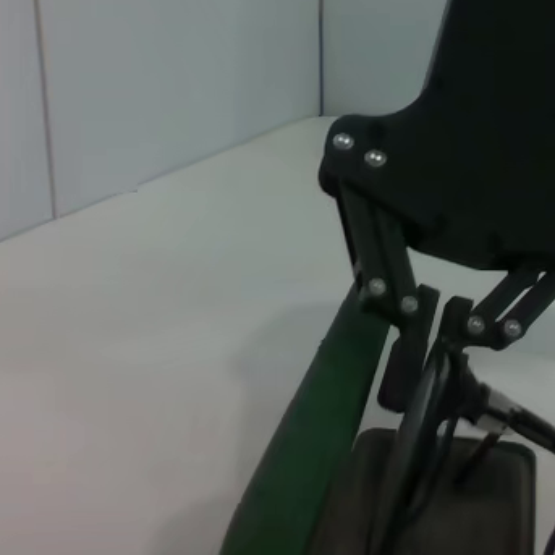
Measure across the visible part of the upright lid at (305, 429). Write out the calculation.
True size ≈ 2.0 cm
Edges: (281, 418), (350, 450)
Apparent size = √((350 − 281)² + (450 − 418)²) = 76 px
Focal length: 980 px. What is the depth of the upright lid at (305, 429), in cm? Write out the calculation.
Depth = focal length × true size ÷ apparent size = 980 × 2.0 ÷ 76 = 25.8 cm
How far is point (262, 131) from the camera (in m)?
0.89
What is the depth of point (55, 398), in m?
0.43
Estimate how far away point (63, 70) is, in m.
0.64
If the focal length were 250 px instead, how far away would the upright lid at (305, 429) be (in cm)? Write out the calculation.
Depth = focal length × true size ÷ apparent size = 250 × 2.0 ÷ 76 = 6.6 cm
